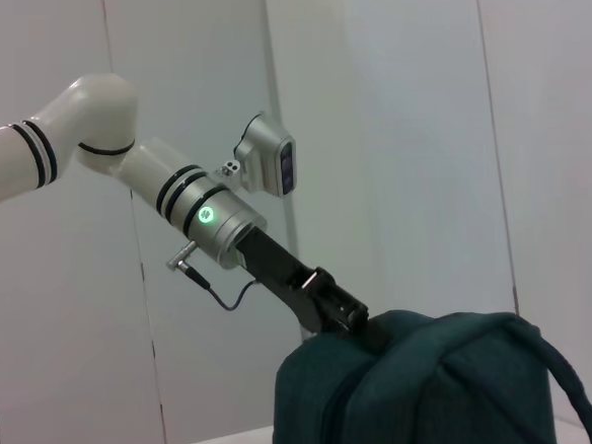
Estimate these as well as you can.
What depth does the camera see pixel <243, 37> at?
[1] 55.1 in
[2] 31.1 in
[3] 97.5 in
[1]
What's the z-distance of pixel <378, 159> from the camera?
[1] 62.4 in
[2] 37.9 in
[2]
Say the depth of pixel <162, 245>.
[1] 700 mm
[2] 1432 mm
[2]
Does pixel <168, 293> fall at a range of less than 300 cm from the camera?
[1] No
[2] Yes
[2]
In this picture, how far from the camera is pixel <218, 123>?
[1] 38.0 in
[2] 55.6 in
[2]
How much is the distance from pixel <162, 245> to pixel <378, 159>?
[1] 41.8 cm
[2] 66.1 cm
[2]
